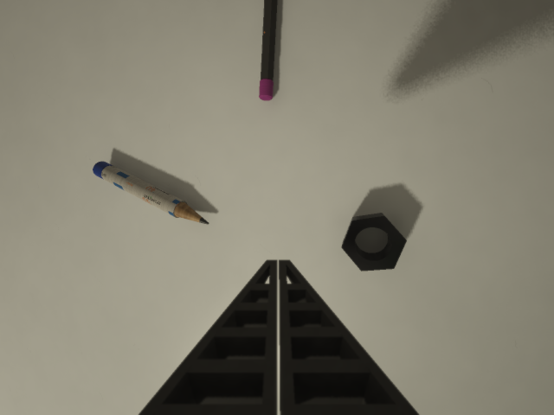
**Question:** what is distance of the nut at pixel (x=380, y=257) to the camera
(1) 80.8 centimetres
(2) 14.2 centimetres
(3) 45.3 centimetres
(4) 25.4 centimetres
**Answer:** (2) 14.2 centimetres

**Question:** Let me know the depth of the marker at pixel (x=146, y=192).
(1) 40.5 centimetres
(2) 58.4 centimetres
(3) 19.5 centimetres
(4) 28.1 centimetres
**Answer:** (3) 19.5 centimetres

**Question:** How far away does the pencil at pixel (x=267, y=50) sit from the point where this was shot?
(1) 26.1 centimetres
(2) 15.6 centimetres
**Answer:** (2) 15.6 centimetres

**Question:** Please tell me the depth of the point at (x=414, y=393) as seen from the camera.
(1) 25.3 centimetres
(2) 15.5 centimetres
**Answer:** (2) 15.5 centimetres

